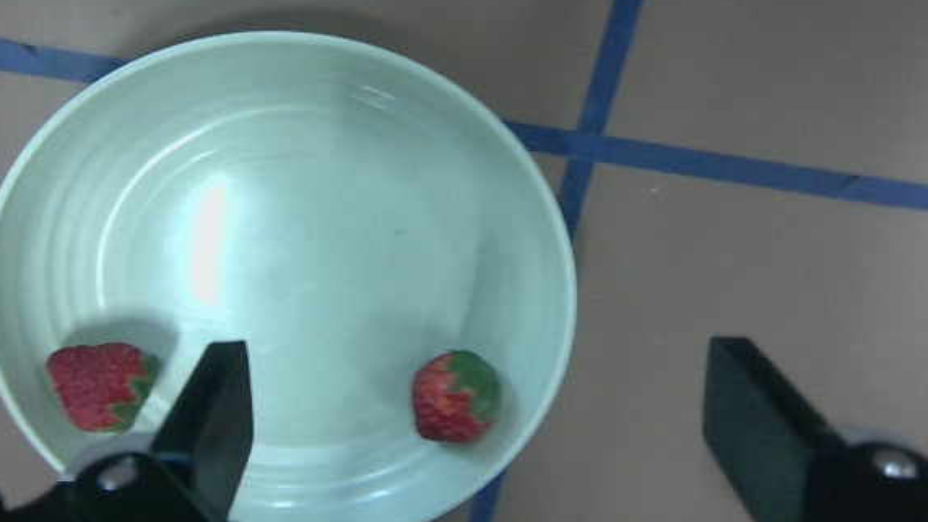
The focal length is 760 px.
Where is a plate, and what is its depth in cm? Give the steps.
Position in the image: (301, 195)
Edges: (9, 173), (554, 394)
Size in pixels = √((554 - 9)² + (394 - 173)²) = 588 px
Actual size ≈ 19.4 cm
Depth = focal length · actual size / size in pixels = 760 · 19.4 / 588 = 25.1 cm
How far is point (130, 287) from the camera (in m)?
0.270
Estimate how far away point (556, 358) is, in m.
0.266
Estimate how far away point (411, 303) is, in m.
0.279
